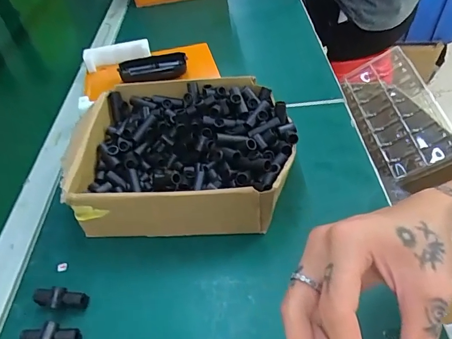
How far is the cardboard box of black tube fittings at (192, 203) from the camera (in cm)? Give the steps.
Endpoints: (63, 160), (296, 152)
Real size ≈ 28.3 cm
Size in pixels = √((296 − 63)² + (160 − 152)²) = 233 px
Focal length ≈ 390 px
Distance from the camera = focal length × real size ÷ size in pixels = 390 × 28.3 ÷ 233 = 47.4 cm
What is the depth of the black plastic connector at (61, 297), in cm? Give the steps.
Endpoints: (32, 297), (89, 297)
Real size ≈ 5.4 cm
Size in pixels = 89 − 32 = 57 px
Distance from the camera = focal length × real size ÷ size in pixels = 390 × 5.4 ÷ 57 = 36.9 cm
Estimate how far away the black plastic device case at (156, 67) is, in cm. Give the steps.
Endpoints: (119, 74), (186, 64)
Real size ≈ 11.6 cm
Size in pixels = √((186 − 119)² + (74 − 64)²) = 68 px
Distance from the camera = focal length × real size ÷ size in pixels = 390 × 11.6 ÷ 68 = 66.5 cm
